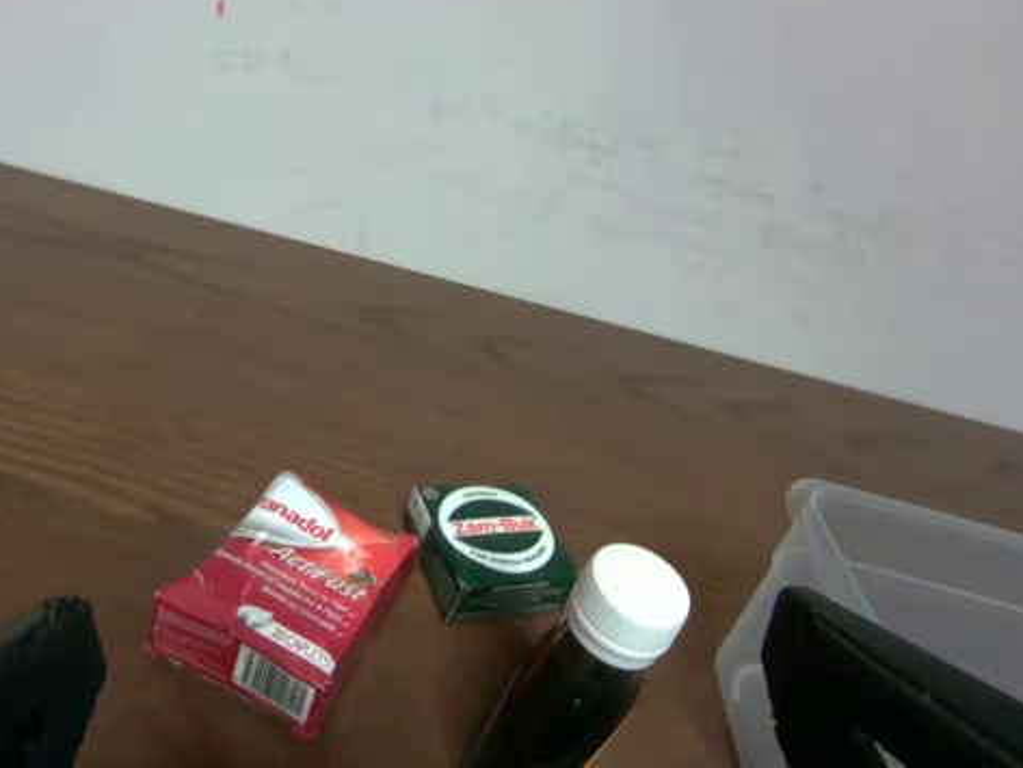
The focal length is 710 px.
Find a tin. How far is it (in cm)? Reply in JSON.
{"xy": [489, 548], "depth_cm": 32.5}
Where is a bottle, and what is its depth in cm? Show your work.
Position in the image: (617, 641)
Endpoints: (538, 645), (630, 705)
Apparent size = sqrt((630 - 538)**2 + (705 - 645)**2) = 110 px
True size ~ 3.0 cm
Depth = focal length * true size / apparent size = 710 * 3.0 / 110 = 19.4 cm
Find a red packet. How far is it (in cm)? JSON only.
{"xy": [286, 602], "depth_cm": 25.9}
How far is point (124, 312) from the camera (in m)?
0.469
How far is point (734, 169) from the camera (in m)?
0.571
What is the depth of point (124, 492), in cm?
33.6
